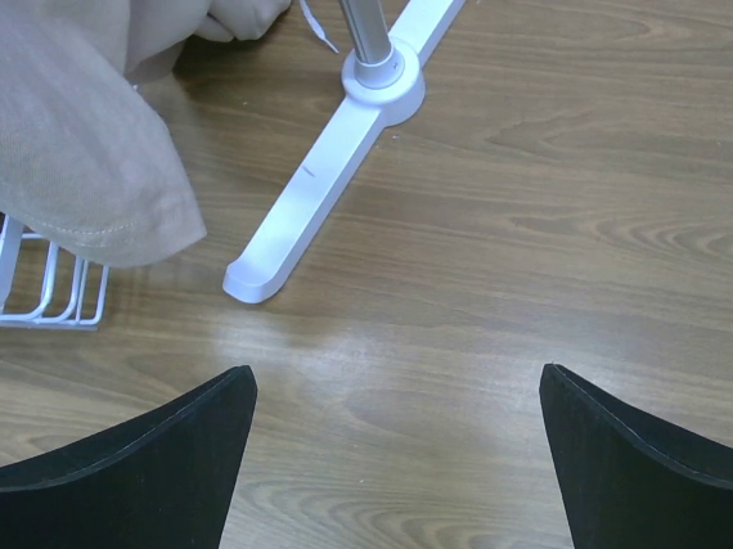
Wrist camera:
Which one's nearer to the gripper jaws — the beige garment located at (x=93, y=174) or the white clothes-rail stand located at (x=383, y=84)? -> beige garment
